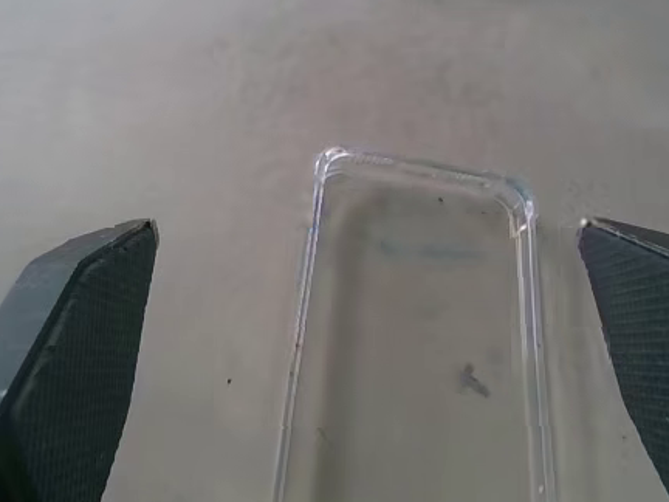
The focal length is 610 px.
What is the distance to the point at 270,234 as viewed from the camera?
0.155m

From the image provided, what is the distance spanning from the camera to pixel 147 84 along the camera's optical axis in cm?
17.2

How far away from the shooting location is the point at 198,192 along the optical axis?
156 millimetres

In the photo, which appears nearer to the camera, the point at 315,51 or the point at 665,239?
the point at 665,239

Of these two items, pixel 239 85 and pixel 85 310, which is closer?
pixel 85 310

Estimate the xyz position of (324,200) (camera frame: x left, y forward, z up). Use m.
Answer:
(0.003, 0.163, 0.014)

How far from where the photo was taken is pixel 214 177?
0.523 feet

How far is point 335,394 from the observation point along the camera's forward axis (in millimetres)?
138

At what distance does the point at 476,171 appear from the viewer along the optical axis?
0.572 ft

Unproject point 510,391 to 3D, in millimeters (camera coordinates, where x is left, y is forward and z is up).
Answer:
(-40, 143, -32)

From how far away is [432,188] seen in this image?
0.170 m

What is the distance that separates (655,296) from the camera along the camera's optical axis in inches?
3.28

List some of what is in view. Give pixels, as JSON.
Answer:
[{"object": "clear plastic phone case", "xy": [414, 360]}]

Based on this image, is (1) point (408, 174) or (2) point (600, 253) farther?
(1) point (408, 174)

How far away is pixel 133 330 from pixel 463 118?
125 mm

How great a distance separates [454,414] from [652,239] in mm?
67

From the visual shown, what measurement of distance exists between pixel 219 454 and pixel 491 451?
2.30 inches
